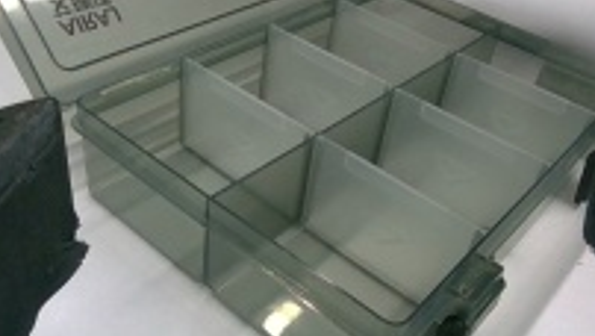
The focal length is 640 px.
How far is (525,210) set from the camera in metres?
0.205

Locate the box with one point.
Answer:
(354,145)

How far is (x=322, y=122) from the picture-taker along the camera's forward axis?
0.273 meters

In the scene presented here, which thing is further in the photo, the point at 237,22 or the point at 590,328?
the point at 237,22

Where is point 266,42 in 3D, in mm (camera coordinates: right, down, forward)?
(-14, -54, 276)

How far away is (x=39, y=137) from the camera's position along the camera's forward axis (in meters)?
0.089

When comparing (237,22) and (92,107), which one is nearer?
(92,107)

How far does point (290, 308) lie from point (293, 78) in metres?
0.121

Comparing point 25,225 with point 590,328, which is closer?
point 25,225

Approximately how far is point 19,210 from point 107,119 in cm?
14.2

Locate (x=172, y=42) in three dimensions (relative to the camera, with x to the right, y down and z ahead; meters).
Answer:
(-0.050, -0.050, 0.253)

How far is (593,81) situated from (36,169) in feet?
0.857

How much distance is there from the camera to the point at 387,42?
0.964 ft

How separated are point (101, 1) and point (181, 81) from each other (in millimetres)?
43

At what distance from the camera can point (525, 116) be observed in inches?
10.39

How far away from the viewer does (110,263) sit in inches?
8.36

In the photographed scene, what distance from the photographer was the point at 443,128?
0.236 meters

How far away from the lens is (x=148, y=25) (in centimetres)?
25.0
